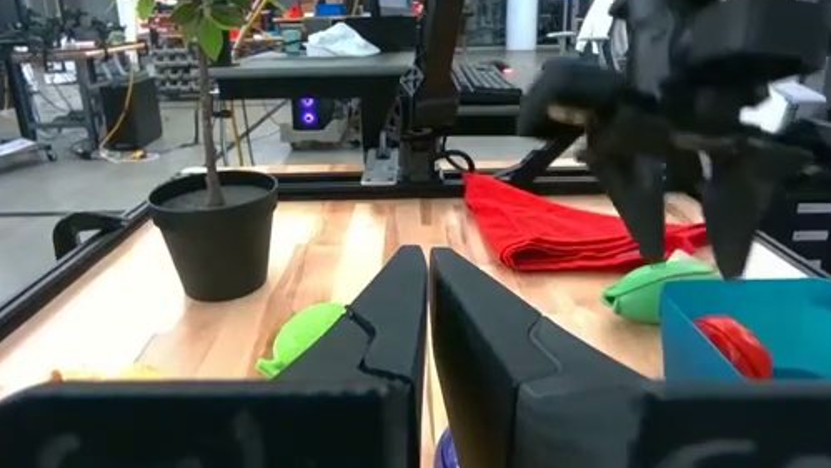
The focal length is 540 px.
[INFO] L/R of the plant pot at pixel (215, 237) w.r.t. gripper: Left.
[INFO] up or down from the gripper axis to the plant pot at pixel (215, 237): Down.
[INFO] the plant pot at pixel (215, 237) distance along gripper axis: 34 cm.
